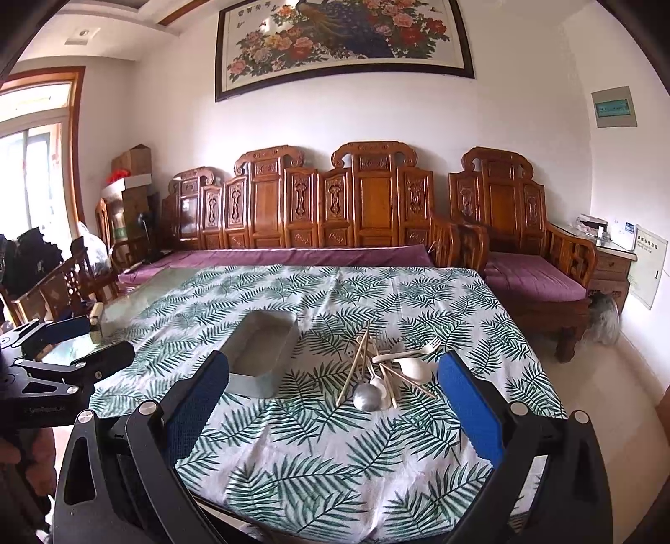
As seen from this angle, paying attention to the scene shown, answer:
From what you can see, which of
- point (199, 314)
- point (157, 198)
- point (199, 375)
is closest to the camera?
point (199, 375)

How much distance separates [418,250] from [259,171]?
1135mm

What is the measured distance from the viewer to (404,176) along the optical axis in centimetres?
138.7

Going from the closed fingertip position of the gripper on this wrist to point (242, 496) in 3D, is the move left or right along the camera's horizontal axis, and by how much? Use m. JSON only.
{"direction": "left", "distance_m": 0.116}

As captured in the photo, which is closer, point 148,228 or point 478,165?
point 478,165

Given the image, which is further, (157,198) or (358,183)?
(157,198)

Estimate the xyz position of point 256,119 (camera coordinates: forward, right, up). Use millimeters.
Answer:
(1459, -527, 1125)

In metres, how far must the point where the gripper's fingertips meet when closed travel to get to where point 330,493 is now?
0.247

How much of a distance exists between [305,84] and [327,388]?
1.730m

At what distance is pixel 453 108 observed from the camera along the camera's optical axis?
119.5 cm

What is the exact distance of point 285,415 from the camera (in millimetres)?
363

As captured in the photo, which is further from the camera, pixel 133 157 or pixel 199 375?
pixel 133 157

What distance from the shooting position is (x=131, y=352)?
0.435ft

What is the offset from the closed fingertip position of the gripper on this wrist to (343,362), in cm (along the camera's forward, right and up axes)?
(34.4, 1.7, -11.5)

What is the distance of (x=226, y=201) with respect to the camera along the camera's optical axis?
1.664 meters

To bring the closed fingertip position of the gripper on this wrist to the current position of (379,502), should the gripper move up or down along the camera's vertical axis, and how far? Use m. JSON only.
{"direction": "down", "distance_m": 0.225}

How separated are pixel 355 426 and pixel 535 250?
1.598 m

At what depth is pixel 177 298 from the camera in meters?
0.766

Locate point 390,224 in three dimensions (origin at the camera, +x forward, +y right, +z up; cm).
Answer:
(146.4, 33.4, 33.9)

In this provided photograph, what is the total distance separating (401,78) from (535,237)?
1299 millimetres

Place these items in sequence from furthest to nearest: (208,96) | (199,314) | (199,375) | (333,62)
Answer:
(208,96)
(333,62)
(199,314)
(199,375)

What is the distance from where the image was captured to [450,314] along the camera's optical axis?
1.960 feet

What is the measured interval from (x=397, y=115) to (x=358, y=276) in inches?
44.94

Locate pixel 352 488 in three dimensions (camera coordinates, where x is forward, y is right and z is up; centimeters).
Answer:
(24.3, 2.3, -25.5)

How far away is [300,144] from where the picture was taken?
148.9 cm

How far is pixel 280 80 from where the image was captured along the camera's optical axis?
130.7 cm

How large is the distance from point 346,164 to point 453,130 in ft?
2.356
